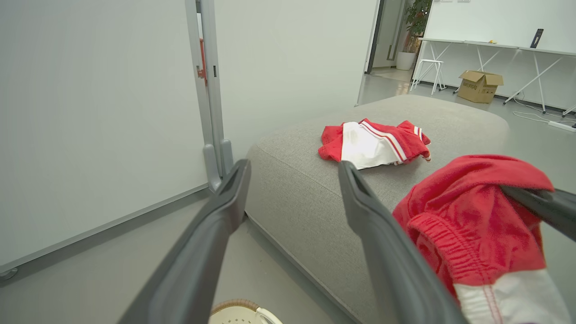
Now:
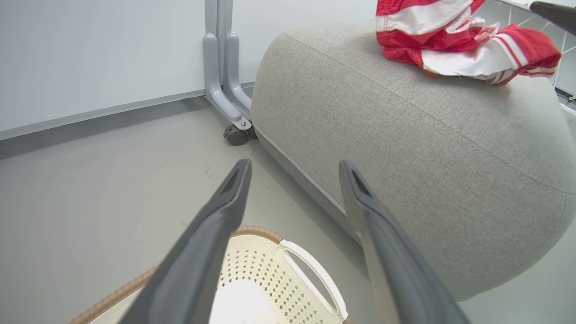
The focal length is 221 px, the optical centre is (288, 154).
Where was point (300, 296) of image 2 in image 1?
out of view
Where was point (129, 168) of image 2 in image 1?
[150, 258]
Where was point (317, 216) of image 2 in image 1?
[304, 282]
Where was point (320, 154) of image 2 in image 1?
[289, 232]
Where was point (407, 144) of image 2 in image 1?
[335, 223]
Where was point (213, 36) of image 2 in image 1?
[210, 145]
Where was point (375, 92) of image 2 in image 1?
[312, 186]
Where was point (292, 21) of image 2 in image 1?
[271, 119]
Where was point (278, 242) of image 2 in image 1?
[255, 309]
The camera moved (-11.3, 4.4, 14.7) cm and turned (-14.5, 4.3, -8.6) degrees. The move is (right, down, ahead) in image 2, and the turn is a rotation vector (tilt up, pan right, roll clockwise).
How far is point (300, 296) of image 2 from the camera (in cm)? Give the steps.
Same point in image 1: out of view, so can't triangulate
Estimated depth ≈ 30.7 cm
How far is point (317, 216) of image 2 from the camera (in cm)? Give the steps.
Same point in image 1: (304, 282)
Lens distortion: small
Without the rotation = (304, 282) rotated by (14.5, -4.3, 8.6) degrees = (273, 215)
Parallax in x = 273 - 317 = -44 px
Pixels from centre = 273 - 288 = -15 px
Depth = (focal length · move right - pixels from centre · move ahead) / parallax = (221 · (-11.3) - (-15) · 14.7) / (-44) = (-2497.3 - (-220.5)) / (-44) = -2276.8 / (-44) = 51.7 cm
